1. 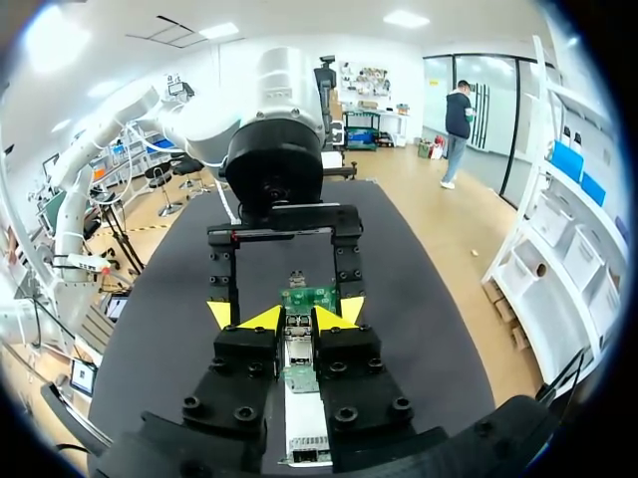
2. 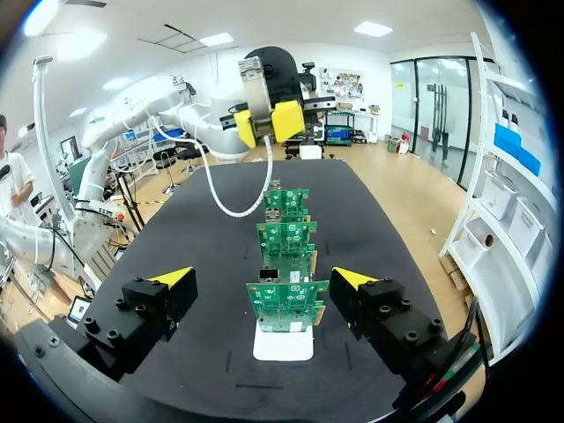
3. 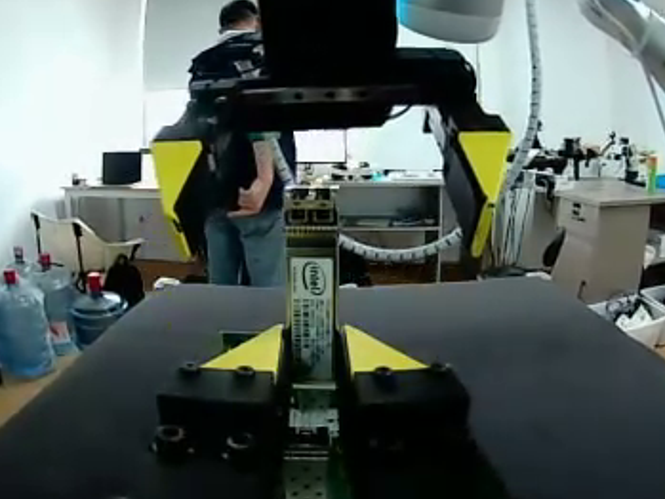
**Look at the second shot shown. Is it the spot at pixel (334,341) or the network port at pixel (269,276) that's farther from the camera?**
spot at pixel (334,341)

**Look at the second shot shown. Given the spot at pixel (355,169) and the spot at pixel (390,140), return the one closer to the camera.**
spot at pixel (355,169)

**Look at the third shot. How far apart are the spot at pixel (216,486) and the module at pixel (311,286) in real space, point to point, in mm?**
64

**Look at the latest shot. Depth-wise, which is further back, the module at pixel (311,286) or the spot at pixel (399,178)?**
spot at pixel (399,178)

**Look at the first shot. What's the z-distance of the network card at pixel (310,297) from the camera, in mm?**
181

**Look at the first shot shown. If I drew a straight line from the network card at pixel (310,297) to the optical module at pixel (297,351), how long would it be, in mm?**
71

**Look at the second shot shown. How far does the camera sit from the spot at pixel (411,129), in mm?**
3161

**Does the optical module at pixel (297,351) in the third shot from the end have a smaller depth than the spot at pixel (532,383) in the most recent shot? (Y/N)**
Y

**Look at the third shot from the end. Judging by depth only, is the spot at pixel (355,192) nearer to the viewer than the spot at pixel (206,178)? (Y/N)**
Y

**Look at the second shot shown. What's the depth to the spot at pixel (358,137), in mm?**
3763

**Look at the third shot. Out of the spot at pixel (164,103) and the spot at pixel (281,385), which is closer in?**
spot at pixel (281,385)

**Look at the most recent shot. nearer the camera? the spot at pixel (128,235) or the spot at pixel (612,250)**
spot at pixel (612,250)

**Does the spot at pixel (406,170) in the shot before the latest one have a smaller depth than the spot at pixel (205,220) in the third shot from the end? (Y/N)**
N

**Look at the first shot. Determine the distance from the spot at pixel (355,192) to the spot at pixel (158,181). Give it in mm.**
2324

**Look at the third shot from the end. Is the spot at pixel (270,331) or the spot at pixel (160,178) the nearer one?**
spot at pixel (270,331)

